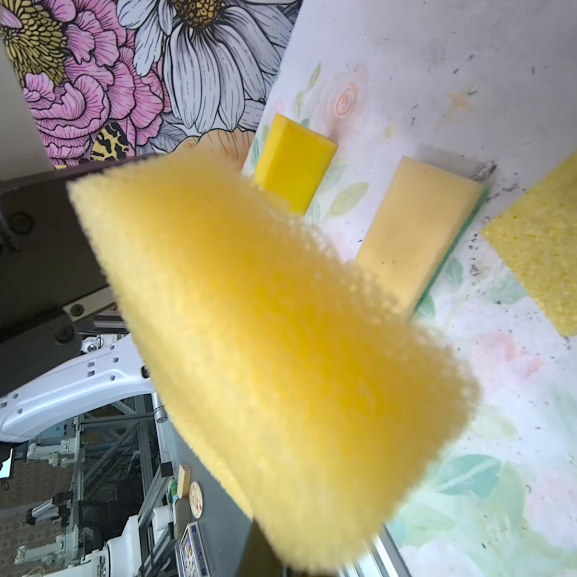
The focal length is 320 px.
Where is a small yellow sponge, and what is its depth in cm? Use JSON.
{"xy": [298, 153], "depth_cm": 34.0}
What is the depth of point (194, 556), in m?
0.57
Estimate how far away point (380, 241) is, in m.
0.27
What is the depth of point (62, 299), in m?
0.14
